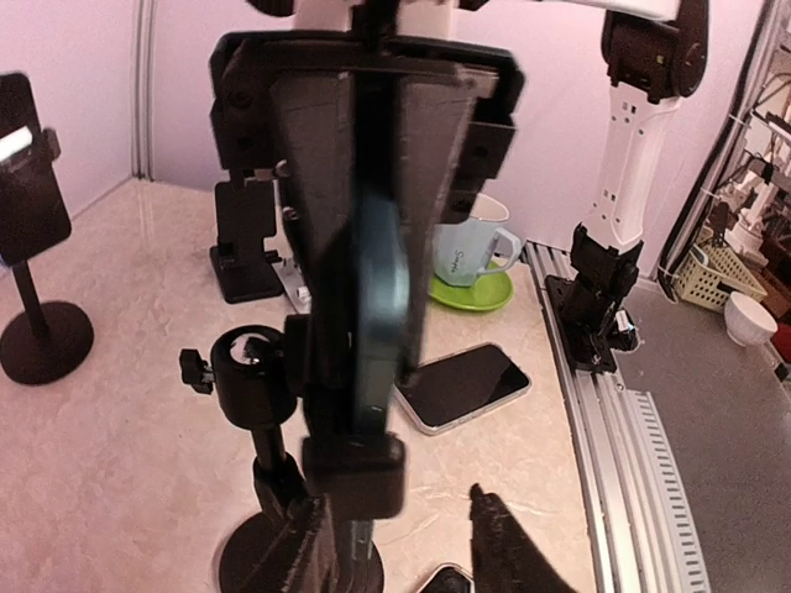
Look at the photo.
Does the phone at [462, 386] lie closer than 20 inches to the tips of the claw? Write 1 for yes and 0 for no. 1
How far are you from the small black stand at [47, 340]? Measure from the fingertips. Tell me briefly. The small black stand at [47, 340] sits 16.9 inches from the gripper's fingertips.
